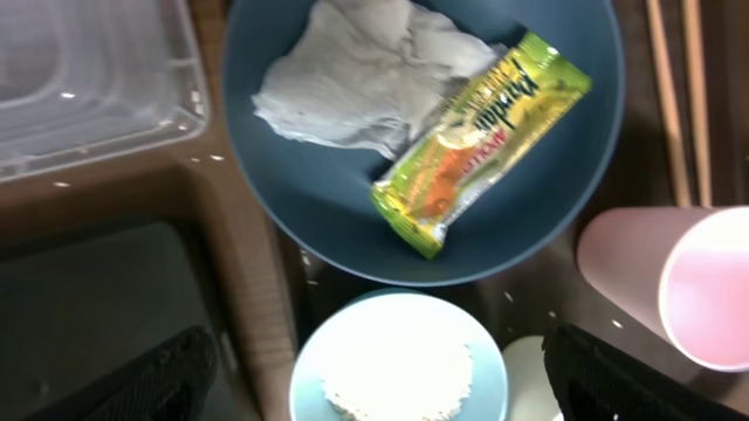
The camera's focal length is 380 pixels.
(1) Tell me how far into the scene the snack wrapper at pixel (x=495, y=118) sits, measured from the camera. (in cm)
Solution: 21.6 cm, roughly.
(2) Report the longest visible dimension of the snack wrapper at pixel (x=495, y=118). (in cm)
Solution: It measures roughly 13.2 cm.
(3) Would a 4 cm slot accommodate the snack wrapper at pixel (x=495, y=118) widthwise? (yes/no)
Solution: no
